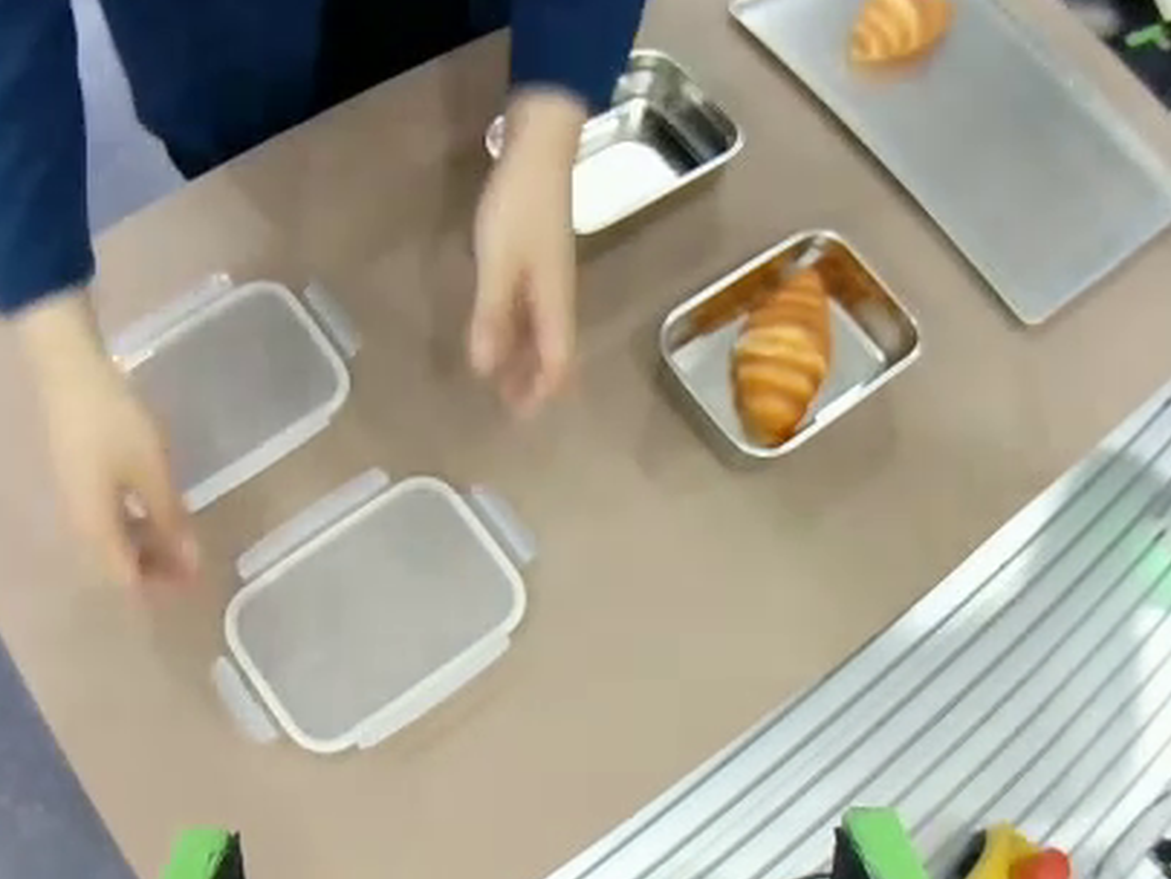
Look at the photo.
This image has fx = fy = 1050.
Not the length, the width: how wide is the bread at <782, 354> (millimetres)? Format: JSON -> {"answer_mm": 72}
